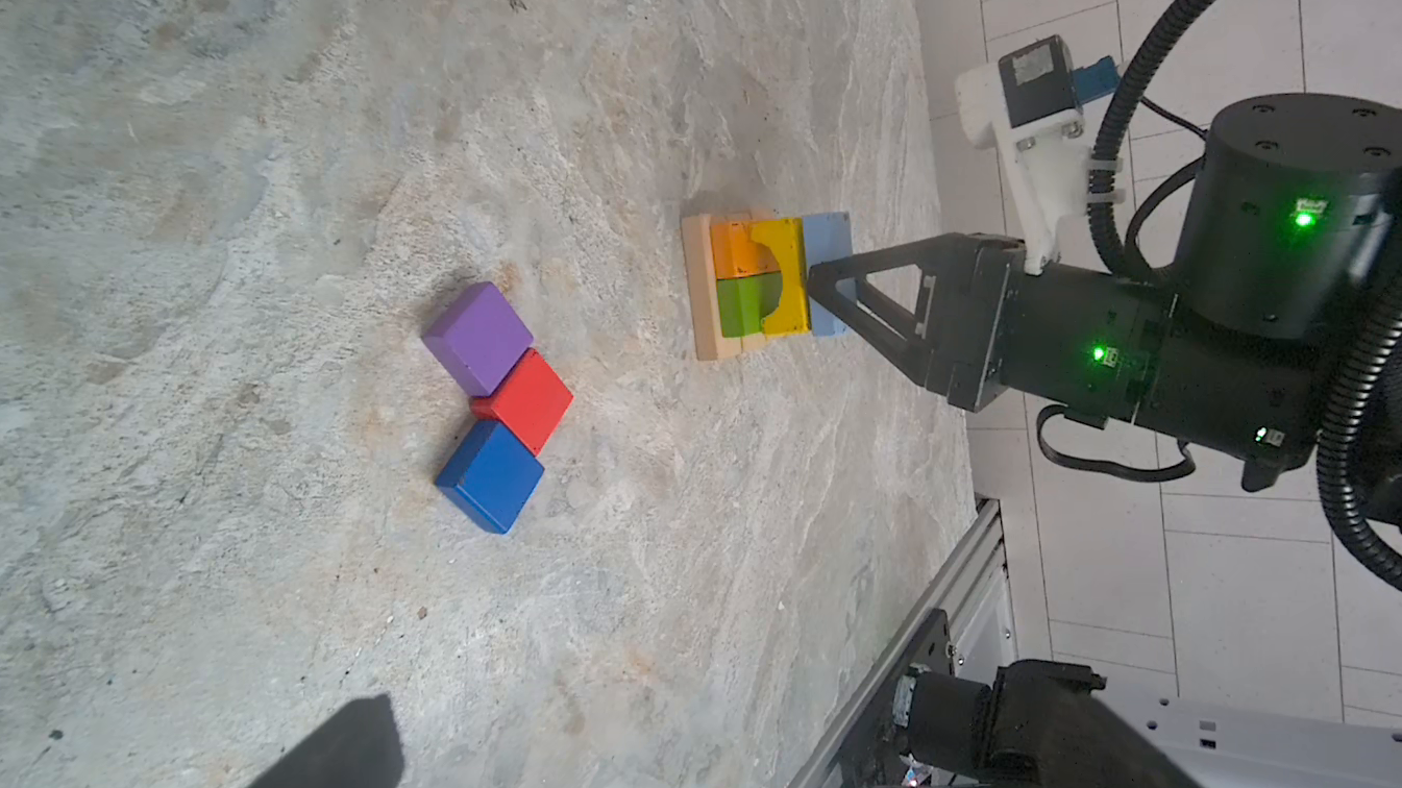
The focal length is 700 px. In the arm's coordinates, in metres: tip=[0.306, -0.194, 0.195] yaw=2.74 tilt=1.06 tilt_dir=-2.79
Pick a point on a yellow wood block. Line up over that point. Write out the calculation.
Yellow wood block: at (794, 303)
Spot straight below the gripper: (202, 594)
Gap right in the picture ~ 0.241 m
Gap up in the picture ~ 0.114 m
Picture right, in the arm's axes = (cos(yaw), sin(yaw)) = (cos(2.74), sin(2.74)) = (-0.920, 0.391)
Picture up, in the arm's axes = (-sin(yaw), cos(yaw)) = (-0.391, -0.920)
Move = gap right * picture right + gap up * picture up = 0.241 * (-0.920, 0.391) + 0.114 * (-0.391, -0.920) = (-0.266, -0.011) m
Goal = tip + move = (0.306, -0.194) + (-0.266, -0.011) = (0.040, -0.205) m
Length of the move = sqrt((-0.266)**2 + (-0.011)**2) = 0.266 m
Lined up before moving (within 0.02 m)? 0.266 >= 0.02, so no
